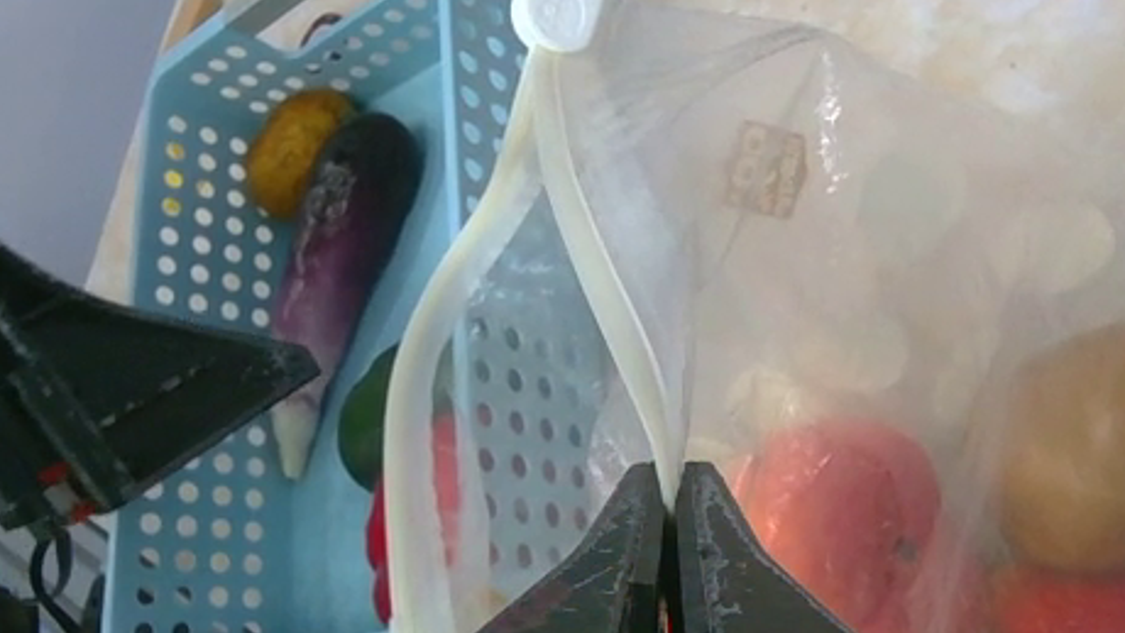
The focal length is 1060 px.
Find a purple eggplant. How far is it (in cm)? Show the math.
Location: (368, 169)
Edge pixels: (284, 274), (366, 307)
Size in pixels = √((366 − 284)² + (307 − 274)²) = 88 px
Real size ≈ 3.8 cm
Distance = focal length × real size / size in pixels = 1060 × 3.8 / 88 = 45.8 cm
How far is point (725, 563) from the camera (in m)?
0.104
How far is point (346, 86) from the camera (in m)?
0.515
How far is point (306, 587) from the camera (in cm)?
47.7
